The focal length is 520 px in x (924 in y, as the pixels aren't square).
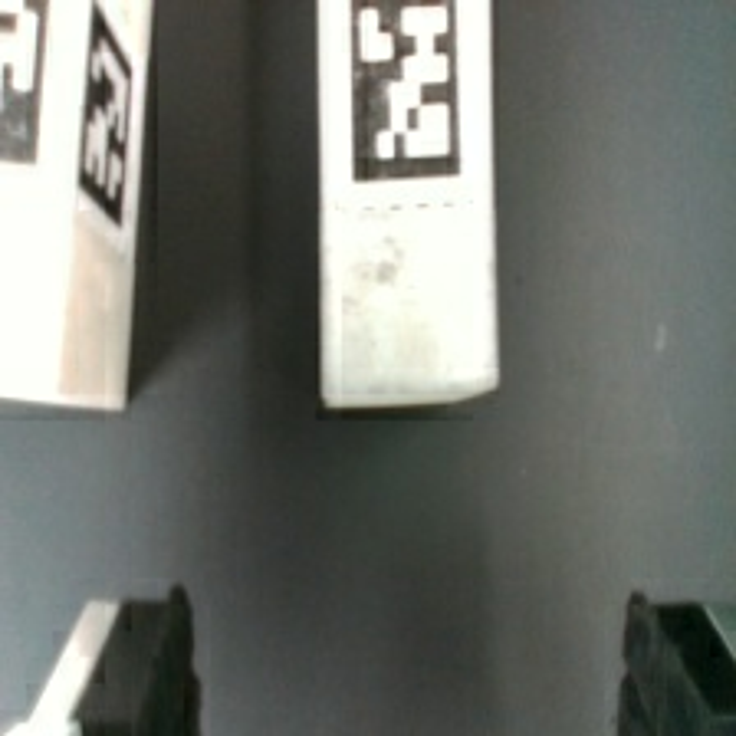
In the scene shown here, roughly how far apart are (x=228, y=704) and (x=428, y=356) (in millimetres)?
65

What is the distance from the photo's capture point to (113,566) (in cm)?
11.5

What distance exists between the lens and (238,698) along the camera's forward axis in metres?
0.116

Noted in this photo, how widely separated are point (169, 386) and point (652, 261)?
11.8 cm

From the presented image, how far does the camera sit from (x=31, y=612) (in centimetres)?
11.3

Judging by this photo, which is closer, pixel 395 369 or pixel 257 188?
pixel 395 369

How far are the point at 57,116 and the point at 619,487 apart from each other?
12.6 cm

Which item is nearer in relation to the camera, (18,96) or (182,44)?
(18,96)

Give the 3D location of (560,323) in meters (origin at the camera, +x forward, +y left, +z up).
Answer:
(0.127, -0.046, 0.005)

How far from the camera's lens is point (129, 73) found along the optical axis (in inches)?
4.30

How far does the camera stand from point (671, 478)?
5.03 inches

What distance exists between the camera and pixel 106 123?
0.099 meters

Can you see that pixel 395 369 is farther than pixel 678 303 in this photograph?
No

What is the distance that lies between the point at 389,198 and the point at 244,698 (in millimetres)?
71

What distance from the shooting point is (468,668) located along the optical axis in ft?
0.397

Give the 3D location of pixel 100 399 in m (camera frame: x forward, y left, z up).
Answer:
(0.103, 0.054, -0.004)

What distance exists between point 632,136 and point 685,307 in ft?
0.090

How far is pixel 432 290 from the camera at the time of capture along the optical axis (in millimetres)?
93

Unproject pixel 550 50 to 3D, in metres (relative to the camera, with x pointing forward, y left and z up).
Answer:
(0.128, -0.043, 0.043)

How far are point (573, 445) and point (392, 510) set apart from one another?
0.147 ft

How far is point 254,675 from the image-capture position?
0.116 meters
